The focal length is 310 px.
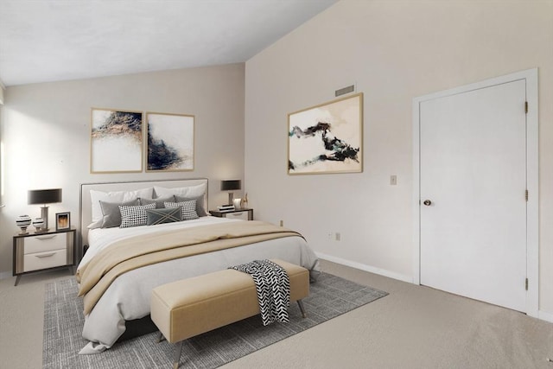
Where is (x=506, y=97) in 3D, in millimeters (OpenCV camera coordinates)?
(2065, -783, 2797)

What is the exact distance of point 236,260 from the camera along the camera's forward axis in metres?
2.84

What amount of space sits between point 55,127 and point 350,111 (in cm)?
403

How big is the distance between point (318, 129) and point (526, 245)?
113 inches

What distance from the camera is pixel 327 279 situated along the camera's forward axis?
363cm

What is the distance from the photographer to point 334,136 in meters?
4.43

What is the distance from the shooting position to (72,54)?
352 cm

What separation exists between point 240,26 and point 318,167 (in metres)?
2.27

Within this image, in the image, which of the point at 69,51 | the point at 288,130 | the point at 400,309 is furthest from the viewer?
the point at 288,130

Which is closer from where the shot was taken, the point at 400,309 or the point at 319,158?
the point at 400,309

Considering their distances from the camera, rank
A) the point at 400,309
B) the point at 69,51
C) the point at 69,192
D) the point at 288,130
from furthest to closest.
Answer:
the point at 288,130, the point at 69,192, the point at 69,51, the point at 400,309

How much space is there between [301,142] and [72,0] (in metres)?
3.31

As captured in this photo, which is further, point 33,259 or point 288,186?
point 288,186

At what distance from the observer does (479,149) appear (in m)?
2.98

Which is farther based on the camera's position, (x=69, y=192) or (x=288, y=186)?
(x=288, y=186)

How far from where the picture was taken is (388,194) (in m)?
3.75

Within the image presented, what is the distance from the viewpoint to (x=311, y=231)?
4.88 m

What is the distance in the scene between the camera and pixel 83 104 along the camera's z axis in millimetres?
4492

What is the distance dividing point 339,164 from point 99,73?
3615mm

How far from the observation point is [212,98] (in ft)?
18.9

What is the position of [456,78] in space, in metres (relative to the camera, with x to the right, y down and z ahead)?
(1.81, -1.07, 3.13)

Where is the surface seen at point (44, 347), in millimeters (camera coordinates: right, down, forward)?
(-1639, 1154, 2203)

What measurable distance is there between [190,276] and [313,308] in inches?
44.7
